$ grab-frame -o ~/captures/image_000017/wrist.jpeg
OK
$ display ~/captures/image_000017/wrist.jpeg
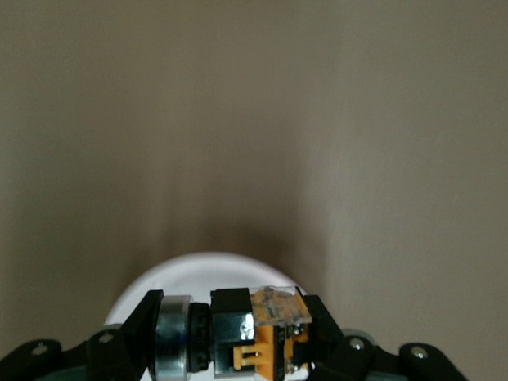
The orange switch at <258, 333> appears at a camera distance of 12.5 centimeters.
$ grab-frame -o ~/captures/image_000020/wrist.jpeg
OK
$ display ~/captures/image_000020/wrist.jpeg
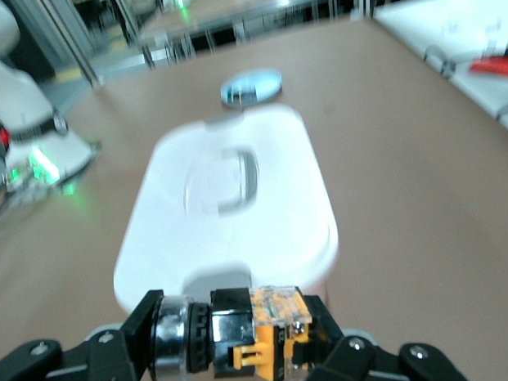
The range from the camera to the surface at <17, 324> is 51.1 centimeters.
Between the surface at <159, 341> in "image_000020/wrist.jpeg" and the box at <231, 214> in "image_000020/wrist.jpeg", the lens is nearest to the surface at <159, 341> in "image_000020/wrist.jpeg".
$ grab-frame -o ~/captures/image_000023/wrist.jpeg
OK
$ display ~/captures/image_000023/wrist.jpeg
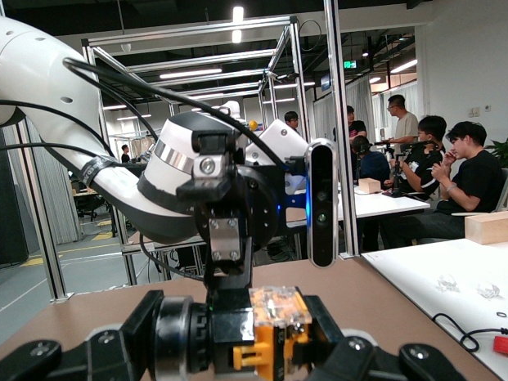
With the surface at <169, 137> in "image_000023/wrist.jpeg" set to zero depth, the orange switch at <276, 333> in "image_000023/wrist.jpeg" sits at -18.8 centimeters.
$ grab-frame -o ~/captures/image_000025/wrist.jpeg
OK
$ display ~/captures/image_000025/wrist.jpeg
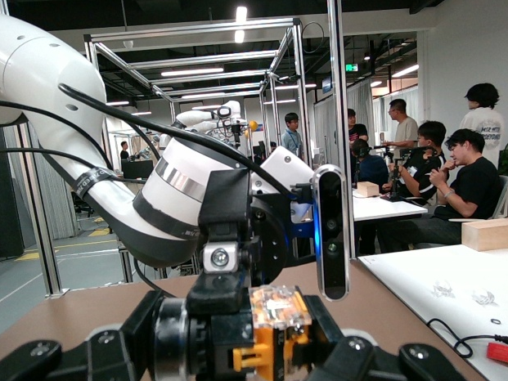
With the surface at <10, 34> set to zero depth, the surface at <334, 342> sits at -27.1 centimeters.
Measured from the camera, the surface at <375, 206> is 222.1 centimeters away.
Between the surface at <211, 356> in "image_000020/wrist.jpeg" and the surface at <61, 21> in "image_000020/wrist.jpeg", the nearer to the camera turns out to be the surface at <211, 356> in "image_000020/wrist.jpeg".
